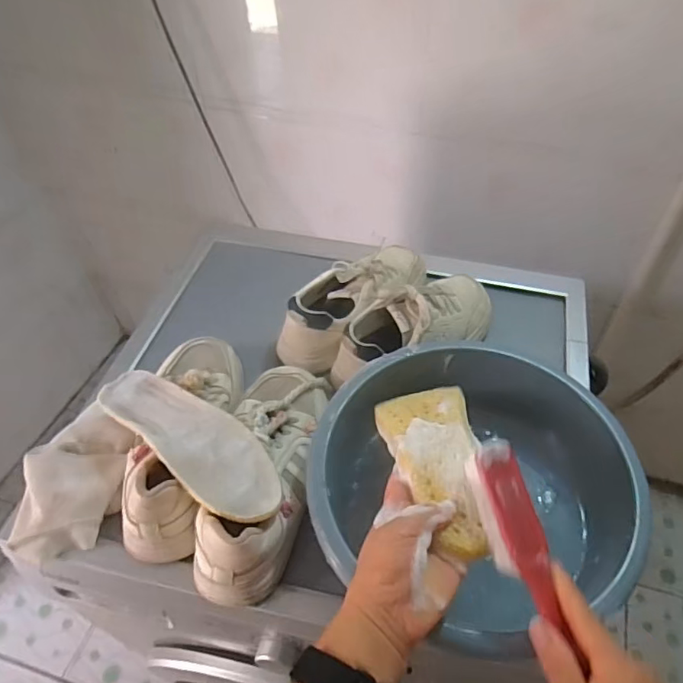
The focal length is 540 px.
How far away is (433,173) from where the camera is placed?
1.074m

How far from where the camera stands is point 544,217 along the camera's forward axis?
105.5 cm

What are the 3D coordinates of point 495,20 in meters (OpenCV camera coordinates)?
(0.249, -0.512, 0.874)

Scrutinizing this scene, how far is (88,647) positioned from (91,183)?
3.577ft

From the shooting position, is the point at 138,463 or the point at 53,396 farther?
the point at 53,396

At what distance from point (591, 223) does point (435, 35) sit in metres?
0.442

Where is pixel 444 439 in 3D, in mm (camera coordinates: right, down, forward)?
(85, 81, 438)

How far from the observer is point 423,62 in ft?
3.137

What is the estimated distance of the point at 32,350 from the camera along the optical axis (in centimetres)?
151.4

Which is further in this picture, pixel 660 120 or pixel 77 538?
pixel 660 120

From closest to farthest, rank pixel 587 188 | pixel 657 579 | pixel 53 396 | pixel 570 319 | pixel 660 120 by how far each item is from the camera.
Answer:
pixel 570 319 → pixel 660 120 → pixel 587 188 → pixel 657 579 → pixel 53 396

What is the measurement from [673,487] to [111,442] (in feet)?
4.748

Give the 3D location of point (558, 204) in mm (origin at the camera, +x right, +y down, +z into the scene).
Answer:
(422, -263, 1031)

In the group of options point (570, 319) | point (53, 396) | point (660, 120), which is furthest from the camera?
point (53, 396)

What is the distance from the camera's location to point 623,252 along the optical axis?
1013mm

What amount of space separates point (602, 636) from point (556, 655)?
32 mm

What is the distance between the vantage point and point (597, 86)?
2.881ft

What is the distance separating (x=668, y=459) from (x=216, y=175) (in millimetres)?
1401

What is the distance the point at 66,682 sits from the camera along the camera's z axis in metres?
1.214

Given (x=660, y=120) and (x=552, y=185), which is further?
(x=552, y=185)

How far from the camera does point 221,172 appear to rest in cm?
117.5

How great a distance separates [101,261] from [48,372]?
0.353 metres

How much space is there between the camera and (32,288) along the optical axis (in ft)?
4.896
